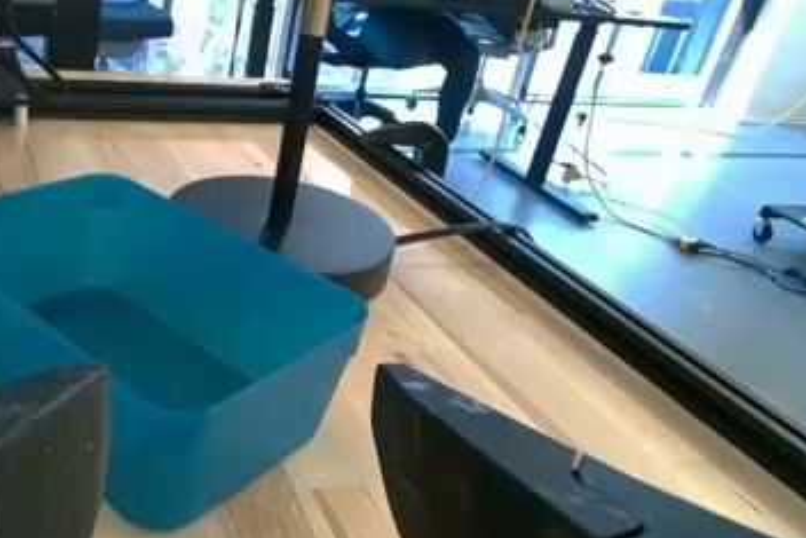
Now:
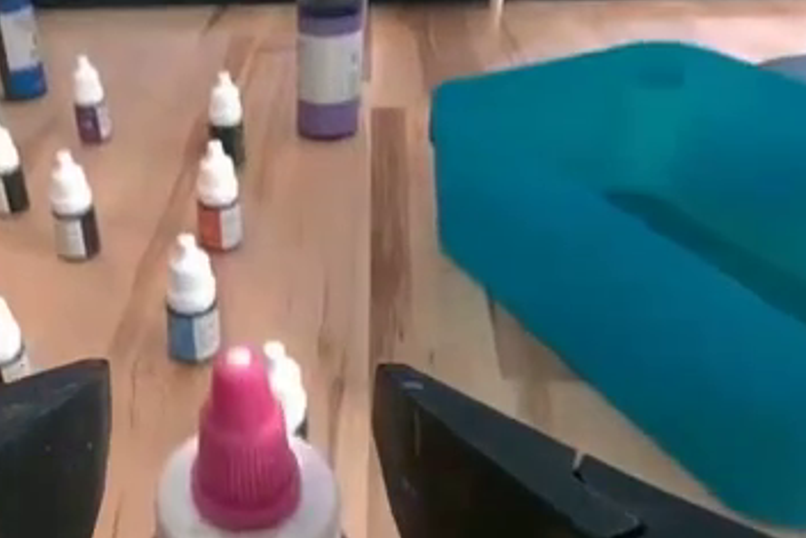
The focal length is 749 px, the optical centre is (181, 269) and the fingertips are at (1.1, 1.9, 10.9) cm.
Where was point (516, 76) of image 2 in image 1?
out of view
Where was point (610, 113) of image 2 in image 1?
[72, 229]
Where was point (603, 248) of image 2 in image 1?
[37, 346]
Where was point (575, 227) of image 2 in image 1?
[20, 331]
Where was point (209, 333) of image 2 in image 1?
out of view
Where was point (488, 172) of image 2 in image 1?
out of view
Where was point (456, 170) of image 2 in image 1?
out of view
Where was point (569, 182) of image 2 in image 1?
[12, 296]
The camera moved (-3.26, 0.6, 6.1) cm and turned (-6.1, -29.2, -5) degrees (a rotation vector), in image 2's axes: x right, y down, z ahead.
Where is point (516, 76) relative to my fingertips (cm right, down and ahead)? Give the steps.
Match in image 1: out of view, so can't triangulate
Estimated depth ~ 28.4 cm
Right of the camera = (x - centre x) * depth / focal length = (516 - 181) * 28.4 / 749 = 12.7 cm
Down from the camera = (y - centre y) * depth / focal length = (76 - 269) * 28.4 / 749 = -7.3 cm
From the fingertips = (right, down, depth) - fingertips = (12.7, -7.3, 28.4) - (1.1, 1.9, 10.9) = (11.6, -9.2, 17.5) cm
Between the fingers? no
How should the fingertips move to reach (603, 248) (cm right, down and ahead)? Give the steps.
Match in image 1: (37, 346)
Lens distortion: small
Without the rotation = (37, 346) rotated by (6.1, 29.2, 5) degrees = (426, 270)
Shift in x = 426 - 603 = -177 px
Pixels from centre = 426 - 181 = 245 px
Depth = (focal length * move right - pixels from centre * move ahead) / shift = (749 * (-3.26) - 245 * 6.1) / (-177) = (-2441.74 - 1494.5) / (-177) = -3936.24 / (-177) = 22.2 cm
Right of the camera = (x - centre x) * depth / focal length = (603 - 181) * 22.2 / 749 = 12.5 cm
Down from the camera = (y - centre y) * depth / focal length = (248 - 269) * 22.2 / 749 = -0.6 cm
From the fingertips = (right, down, depth) - fingertips = (12.5, -0.6, 22.2) - (1.1, 1.9, 10.9) = (11.4, -2.5, 11.3) cm
Between the fingers? no
